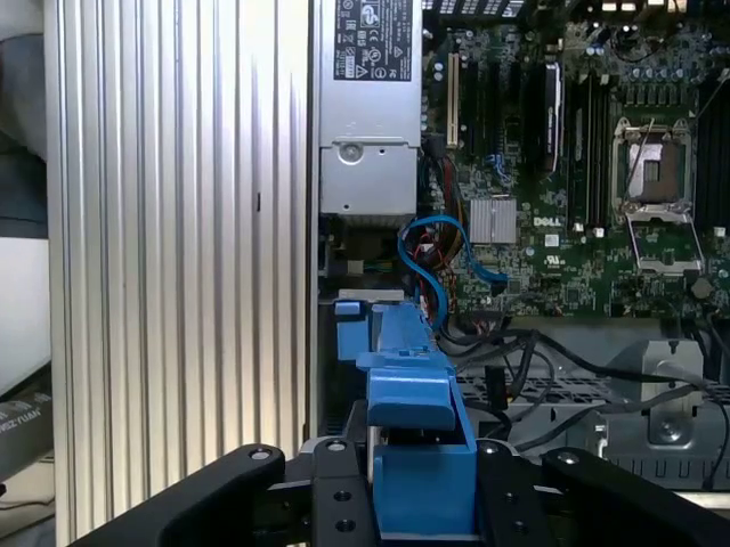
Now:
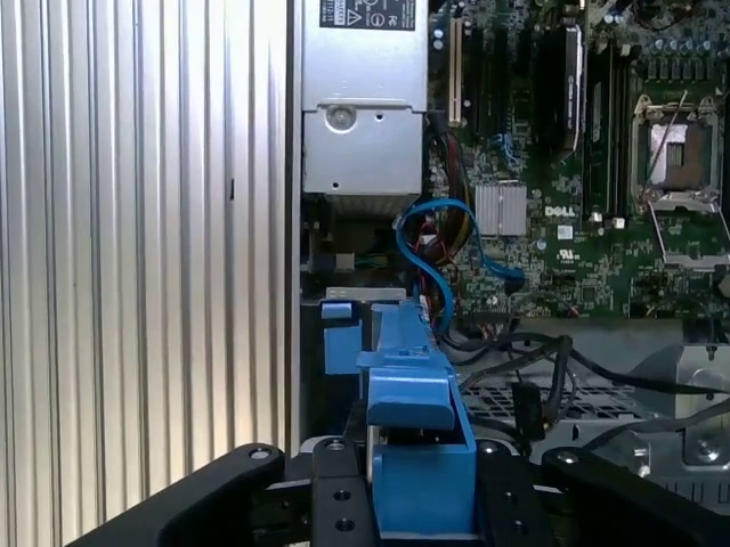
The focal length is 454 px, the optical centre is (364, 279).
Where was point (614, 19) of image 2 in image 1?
[595, 52]
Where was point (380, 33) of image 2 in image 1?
[382, 84]
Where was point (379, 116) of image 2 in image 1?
[381, 151]
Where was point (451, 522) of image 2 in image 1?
on the gripper
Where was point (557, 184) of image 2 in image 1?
[544, 197]
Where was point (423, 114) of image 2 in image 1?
[418, 148]
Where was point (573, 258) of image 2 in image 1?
[559, 263]
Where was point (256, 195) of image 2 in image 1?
[279, 208]
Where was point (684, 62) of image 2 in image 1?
[660, 88]
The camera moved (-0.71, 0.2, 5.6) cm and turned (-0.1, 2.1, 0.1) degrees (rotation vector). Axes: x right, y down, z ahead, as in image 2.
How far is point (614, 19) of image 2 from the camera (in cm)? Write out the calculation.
Same point in image 1: (595, 52)
Lens distortion: small
Without the rotation = (595, 52) rotated by (0.1, -2.1, -0.1) degrees = (574, 55)
Disparity in x = 574 - 614 = -40 px
Pixels from centre = 574 - 364 = 210 px
Depth = (focal length * move right - pixels from centre * move ahead) / disparity = (454 * (-0.71) - 210 * 5.6) / (-40) = (-322.34 - 1176) / (-40) = -1498.34 / (-40) = 37.5 cm
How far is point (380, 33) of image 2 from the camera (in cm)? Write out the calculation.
Same point in image 1: (382, 84)
Lens distortion: small
Without the rotation = (382, 84) rotated by (0.1, -2.1, -0.1) degrees = (365, 83)
Disparity in y = 83 - 33 = 50 px
Pixels from centre = 83 - 279 = -196 px
Depth = (focal length * move down - pixels from centre * move ahead) / disparity = (454 * 0.2 - (-196) * 5.6) / 50 = (90.8 - (-1097.6)) / 50 = 1188.4 / 50 = 23.8 cm
